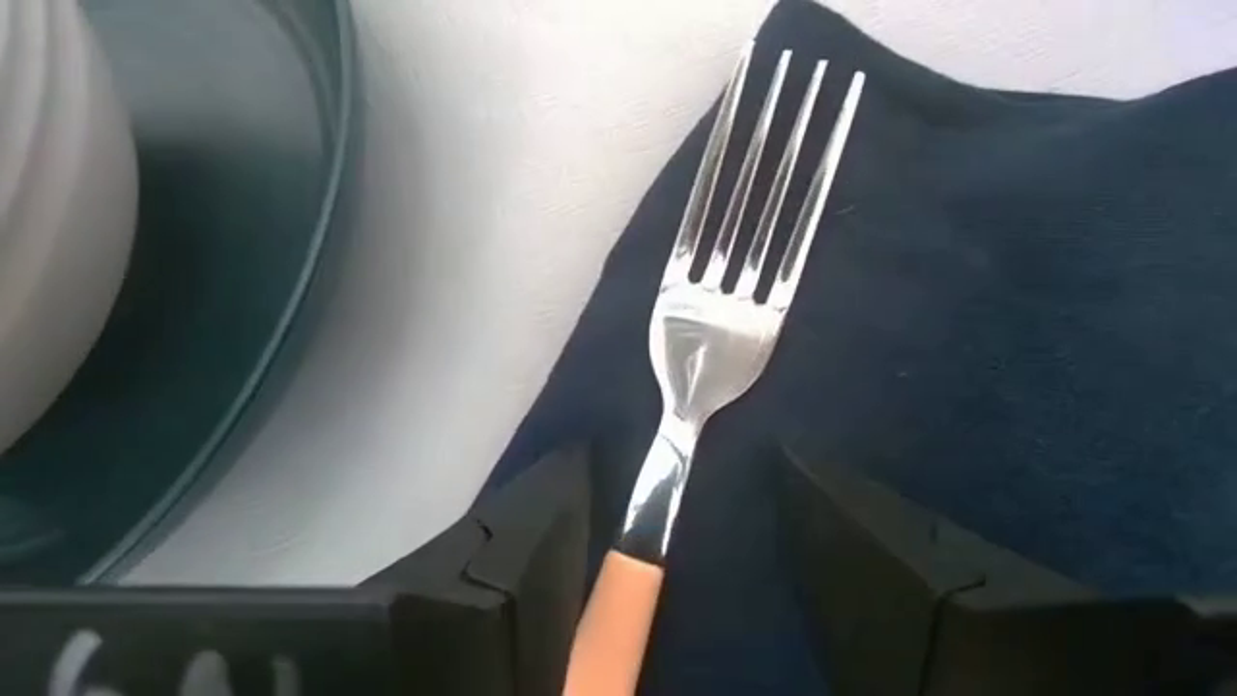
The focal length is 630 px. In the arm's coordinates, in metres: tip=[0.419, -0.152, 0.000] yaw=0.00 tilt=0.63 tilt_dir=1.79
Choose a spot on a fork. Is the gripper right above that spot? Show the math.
Fork: pixel (706, 348)
Where the gripper would land: (682, 459)
Offset right in the picture ≈ 0.004 m
Offset up in the picture ≈ 0.019 m
Picture right, in the arm's axes = (cos(yaw), sin(yaw)) = (cos(0.00), sin(0.00)) = (1.000, 0.000)
Picture up, in the arm's axes = (-sin(yaw), cos(yaw)) = (0.000, 1.000)
Move = offset right × picture right + offset up × picture up = 0.004 × (1.000, 0.000) + 0.019 × (0.000, 1.000) = (0.004, 0.019) m
Goal = tip + move = (0.419, -0.152) + (0.004, 0.019) = (0.423, -0.133) m
Length of the move = √(0.004² + 0.019²) = 0.019 m
Lined up (within 0.02 m)? 0.019 < 0.02, so yes
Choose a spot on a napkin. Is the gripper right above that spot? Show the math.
Napkin: pixel (1006, 348)
Where the gripper would land: (682, 459)
Offset right in the picture ≈ 0.055 m
Offset up in the picture ≈ 0.018 m
Picture right, in the arm's axes = (cos(yaw), sin(yaw)) = (cos(0.00), sin(0.00)) = (1.000, 0.000)
Picture up, in the arm's axes = (-sin(yaw), cos(yaw)) = (0.000, 1.000)
Move = offset right × picture right + offset up × picture up = 0.055 × (1.000, 0.000) + 0.018 × (0.000, 1.000) = (0.055, 0.018) m
Goal = tip + move = (0.419, -0.152) + (0.055, 0.018) = (0.474, -0.134) m
Length of the move = √(0.055² + 0.018²) = 0.058 m
Lined up (within 0.02 m)? 0.058 ≥ 0.02, so no
